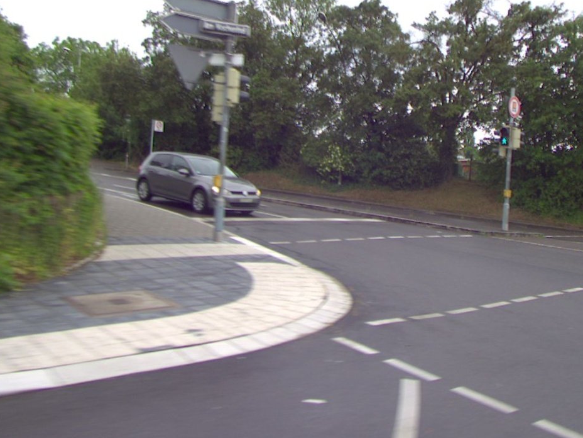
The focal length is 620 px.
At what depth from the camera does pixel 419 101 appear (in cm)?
2862

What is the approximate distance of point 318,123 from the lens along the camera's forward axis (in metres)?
34.9

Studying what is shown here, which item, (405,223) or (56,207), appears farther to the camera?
(405,223)

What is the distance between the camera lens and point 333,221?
55.6 ft

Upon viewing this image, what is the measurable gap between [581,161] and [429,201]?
23.1ft

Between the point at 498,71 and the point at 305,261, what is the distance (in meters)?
20.6

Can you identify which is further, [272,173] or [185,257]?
[272,173]

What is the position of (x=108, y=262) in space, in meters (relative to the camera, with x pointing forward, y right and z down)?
(8.67, -2.49, 0.57)

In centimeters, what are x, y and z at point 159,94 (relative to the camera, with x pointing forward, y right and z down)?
(3701, -779, -710)

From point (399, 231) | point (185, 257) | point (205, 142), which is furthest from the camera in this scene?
point (205, 142)

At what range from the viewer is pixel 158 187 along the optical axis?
57.5 feet

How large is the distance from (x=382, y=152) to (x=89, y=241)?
78.7 ft

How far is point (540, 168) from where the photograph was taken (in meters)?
30.2

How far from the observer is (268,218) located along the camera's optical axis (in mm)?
16405

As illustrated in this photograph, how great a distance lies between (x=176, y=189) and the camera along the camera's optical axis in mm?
16904

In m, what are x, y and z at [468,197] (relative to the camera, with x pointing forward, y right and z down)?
(29.75, 8.55, -0.96)

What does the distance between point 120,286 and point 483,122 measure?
2876 centimetres

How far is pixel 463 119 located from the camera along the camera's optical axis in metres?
33.1

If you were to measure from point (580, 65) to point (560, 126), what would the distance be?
3.08 meters

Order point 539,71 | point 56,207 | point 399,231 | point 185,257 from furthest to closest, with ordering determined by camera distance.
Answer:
point 539,71
point 399,231
point 185,257
point 56,207

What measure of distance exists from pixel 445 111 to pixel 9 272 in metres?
27.5

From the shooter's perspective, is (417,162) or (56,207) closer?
(56,207)

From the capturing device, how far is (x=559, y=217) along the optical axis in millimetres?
26812
